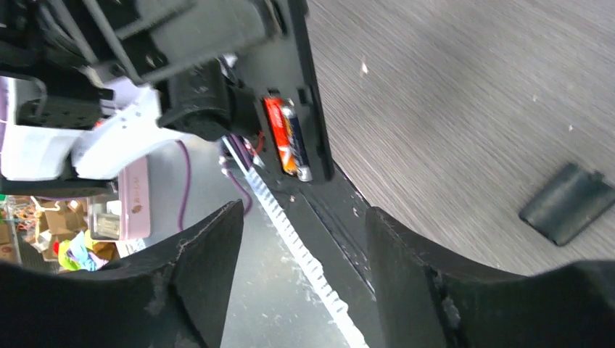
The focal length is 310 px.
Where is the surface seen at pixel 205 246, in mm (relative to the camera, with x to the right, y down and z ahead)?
(-32, 22, 97)

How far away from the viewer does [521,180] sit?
0.260 metres

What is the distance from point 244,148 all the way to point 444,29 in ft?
0.996

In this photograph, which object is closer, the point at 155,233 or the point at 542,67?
the point at 542,67

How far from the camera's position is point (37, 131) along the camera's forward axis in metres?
0.272

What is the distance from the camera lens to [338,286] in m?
0.367

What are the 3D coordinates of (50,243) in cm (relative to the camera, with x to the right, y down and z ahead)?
(-229.4, 60.5, 274.8)

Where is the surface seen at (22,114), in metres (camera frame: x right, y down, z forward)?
(-0.224, -0.047, 0.242)

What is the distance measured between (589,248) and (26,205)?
4048 mm

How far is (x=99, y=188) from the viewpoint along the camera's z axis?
44.6cm

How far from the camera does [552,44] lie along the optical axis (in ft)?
0.814

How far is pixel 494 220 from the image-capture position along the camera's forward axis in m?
0.272

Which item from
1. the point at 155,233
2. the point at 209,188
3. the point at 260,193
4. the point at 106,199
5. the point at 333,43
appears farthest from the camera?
the point at 106,199

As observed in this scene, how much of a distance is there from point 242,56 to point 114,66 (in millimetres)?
66

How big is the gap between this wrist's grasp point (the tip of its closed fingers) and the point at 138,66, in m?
0.105

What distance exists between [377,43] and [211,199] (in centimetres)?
35.2

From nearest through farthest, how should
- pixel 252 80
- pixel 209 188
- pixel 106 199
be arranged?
pixel 252 80 → pixel 209 188 → pixel 106 199

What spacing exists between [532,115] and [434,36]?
0.117 m

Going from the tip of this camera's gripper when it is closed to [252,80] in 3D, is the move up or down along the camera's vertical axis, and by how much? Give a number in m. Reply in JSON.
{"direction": "up", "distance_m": 0.062}

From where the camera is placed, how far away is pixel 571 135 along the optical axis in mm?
241

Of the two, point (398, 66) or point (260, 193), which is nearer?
point (398, 66)

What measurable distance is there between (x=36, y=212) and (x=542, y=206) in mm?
3870

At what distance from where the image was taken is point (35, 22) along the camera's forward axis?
19.2 centimetres

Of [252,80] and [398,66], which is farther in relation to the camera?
[398,66]

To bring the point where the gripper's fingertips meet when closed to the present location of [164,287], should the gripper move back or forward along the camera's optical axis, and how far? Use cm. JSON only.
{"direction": "back", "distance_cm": 8.0}

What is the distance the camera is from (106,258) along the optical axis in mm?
2262

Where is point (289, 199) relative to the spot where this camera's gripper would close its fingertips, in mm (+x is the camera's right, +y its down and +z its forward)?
(-24, 15, 266)
